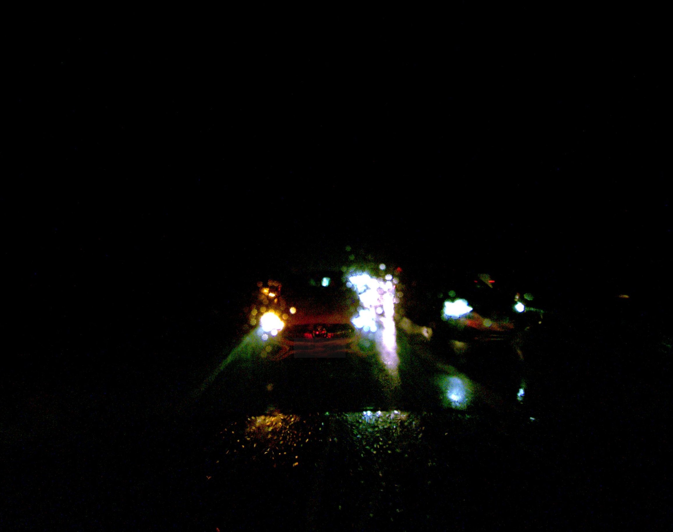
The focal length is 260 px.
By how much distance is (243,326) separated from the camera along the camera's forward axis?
24.5 feet

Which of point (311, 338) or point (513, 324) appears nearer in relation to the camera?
point (311, 338)

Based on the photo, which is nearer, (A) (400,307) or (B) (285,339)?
(B) (285,339)

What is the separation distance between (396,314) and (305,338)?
4.87 metres

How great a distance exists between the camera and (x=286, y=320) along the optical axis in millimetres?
4047

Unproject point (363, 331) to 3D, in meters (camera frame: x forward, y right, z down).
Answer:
(4.17, 0.44, 1.03)

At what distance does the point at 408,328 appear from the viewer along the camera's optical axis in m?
7.29

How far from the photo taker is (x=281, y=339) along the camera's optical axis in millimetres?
3715

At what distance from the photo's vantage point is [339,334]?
12.3 feet

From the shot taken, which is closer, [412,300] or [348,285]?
[348,285]

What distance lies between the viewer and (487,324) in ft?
15.4

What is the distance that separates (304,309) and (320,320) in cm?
65

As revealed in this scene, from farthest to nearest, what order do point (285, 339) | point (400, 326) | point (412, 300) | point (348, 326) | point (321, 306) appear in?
point (400, 326) > point (412, 300) > point (321, 306) > point (348, 326) > point (285, 339)

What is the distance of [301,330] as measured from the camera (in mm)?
3737

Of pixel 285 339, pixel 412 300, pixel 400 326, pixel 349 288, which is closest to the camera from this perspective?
pixel 285 339

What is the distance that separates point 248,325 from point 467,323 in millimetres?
5578

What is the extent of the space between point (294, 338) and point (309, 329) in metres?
0.26

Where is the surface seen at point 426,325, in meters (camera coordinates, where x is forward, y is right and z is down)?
(5.77, 1.99, 1.31)

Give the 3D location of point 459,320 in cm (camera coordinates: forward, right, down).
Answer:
(492, 231, 103)

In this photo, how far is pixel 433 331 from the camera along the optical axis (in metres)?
5.47

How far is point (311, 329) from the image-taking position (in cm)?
374

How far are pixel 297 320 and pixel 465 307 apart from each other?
318 cm

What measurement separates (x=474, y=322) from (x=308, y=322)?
303 cm
